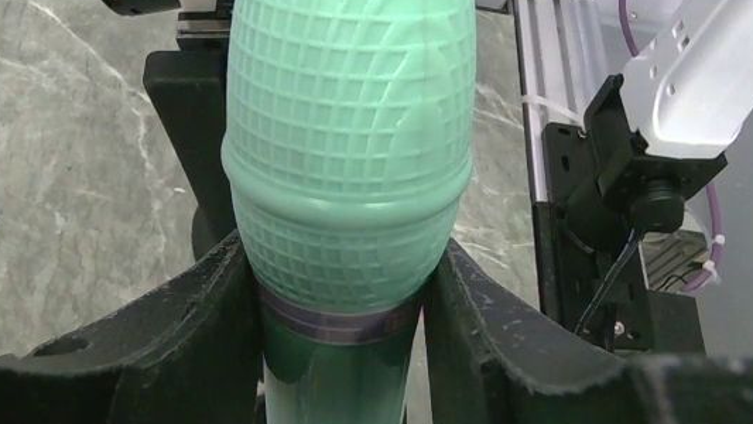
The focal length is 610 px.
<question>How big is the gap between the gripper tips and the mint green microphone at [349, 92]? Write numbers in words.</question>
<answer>Seven centimetres.</answer>
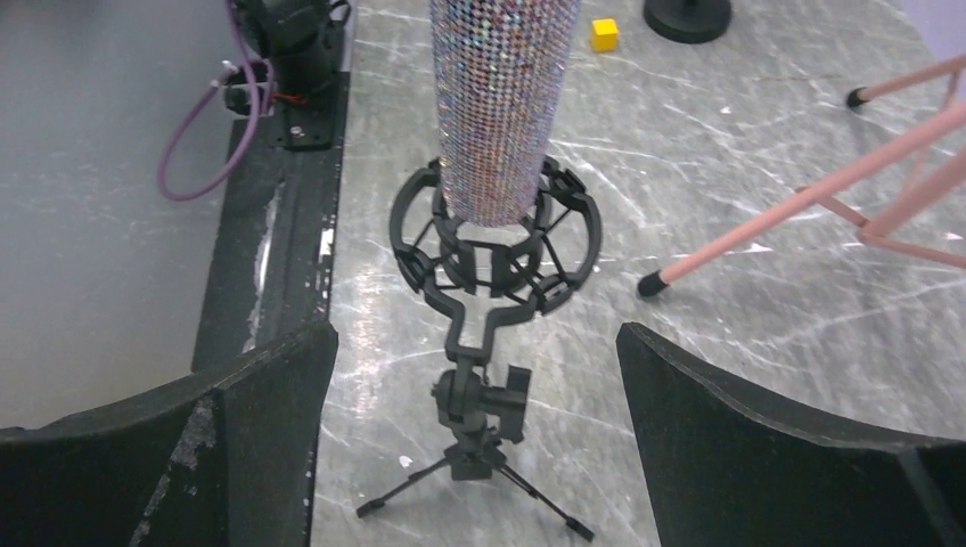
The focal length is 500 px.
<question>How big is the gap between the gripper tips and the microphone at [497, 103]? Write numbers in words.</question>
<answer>Seven centimetres.</answer>
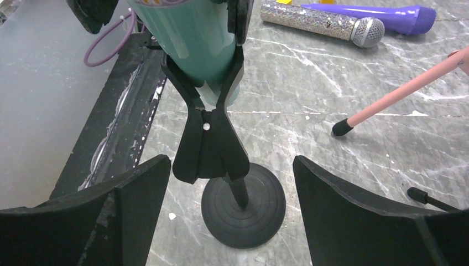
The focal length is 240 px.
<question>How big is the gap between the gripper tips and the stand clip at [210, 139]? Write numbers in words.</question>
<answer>Three centimetres.</answer>
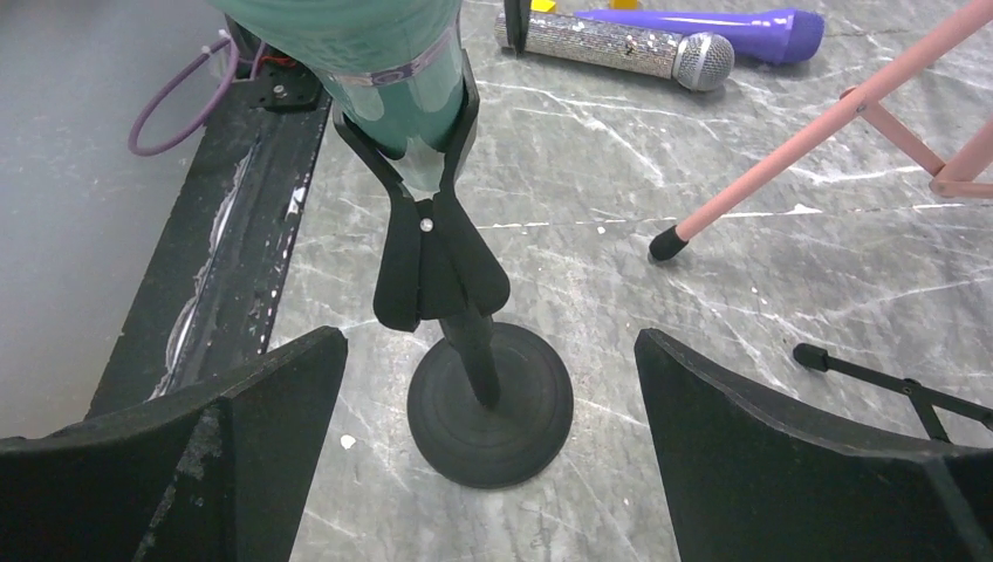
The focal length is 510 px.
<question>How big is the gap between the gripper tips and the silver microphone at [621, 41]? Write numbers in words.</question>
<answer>Forty-two centimetres.</answer>
